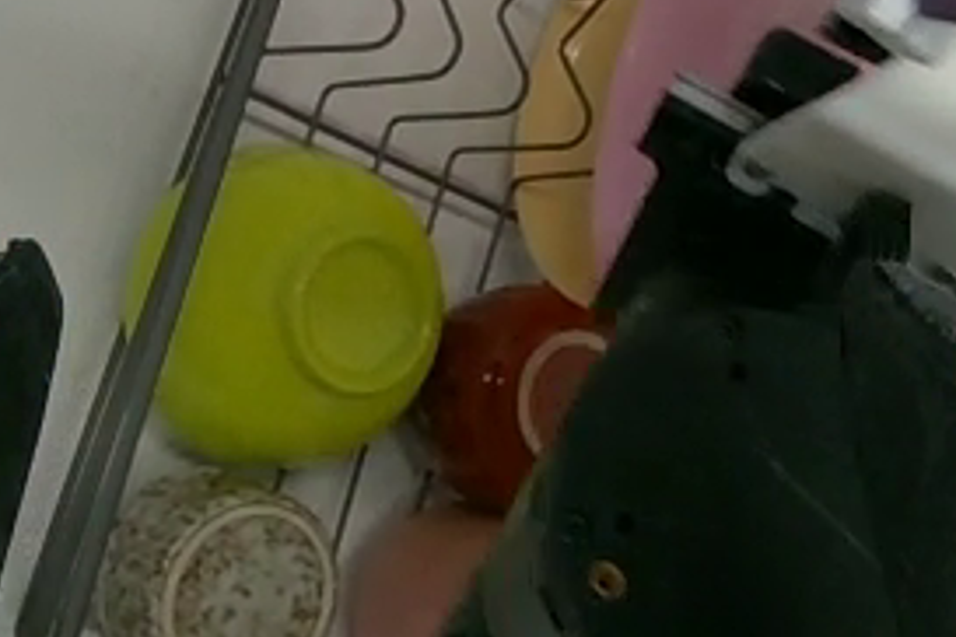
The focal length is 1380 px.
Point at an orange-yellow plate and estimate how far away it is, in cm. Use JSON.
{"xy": [593, 96], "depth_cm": 50.1}
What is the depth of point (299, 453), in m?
0.435
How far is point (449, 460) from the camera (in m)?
0.478
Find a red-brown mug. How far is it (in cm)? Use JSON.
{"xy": [513, 376], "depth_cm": 46.8}
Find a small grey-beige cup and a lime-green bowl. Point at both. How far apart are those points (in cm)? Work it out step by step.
Small grey-beige cup: pixel (225, 586), depth ≈ 41.5 cm
Lime-green bowl: pixel (288, 299), depth ≈ 41.7 cm
Offset across the image ≈ 8.9 cm
Depth offset = 41.7 - 41.5 = 0.2 cm
Distance = √(offset across the image² + depth offset²) = √(8.9² + 0.2²) = 8.9 cm
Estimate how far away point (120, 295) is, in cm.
47.0
